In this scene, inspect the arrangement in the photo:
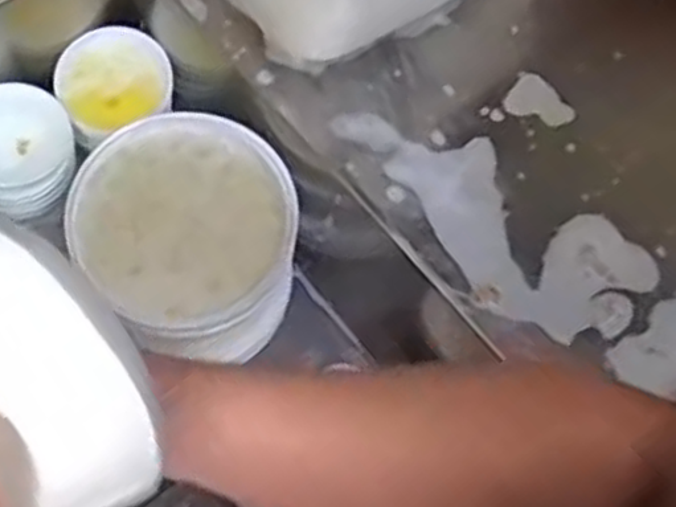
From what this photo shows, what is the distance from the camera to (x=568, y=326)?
686 mm

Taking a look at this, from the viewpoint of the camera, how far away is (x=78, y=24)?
2.649 ft

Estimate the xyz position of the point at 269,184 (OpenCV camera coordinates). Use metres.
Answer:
(-0.059, -0.058, 0.734)

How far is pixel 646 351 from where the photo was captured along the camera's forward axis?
68.7 centimetres

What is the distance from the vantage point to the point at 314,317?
87.7cm

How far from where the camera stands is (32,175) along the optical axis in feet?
2.559

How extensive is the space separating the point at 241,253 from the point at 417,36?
0.243m

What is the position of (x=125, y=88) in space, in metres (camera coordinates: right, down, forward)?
(-0.204, -0.157, 0.826)

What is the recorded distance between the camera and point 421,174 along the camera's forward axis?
0.712 meters

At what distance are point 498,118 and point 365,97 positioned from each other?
0.107m

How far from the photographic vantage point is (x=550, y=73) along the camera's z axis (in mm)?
773

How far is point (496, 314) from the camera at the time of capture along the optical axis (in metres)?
0.679

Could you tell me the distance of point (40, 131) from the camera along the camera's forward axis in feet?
2.585

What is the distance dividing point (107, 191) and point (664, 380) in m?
0.428

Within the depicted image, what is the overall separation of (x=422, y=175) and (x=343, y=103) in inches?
3.37

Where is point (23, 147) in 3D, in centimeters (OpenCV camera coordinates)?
(-28.8, -9.5, 78.3)
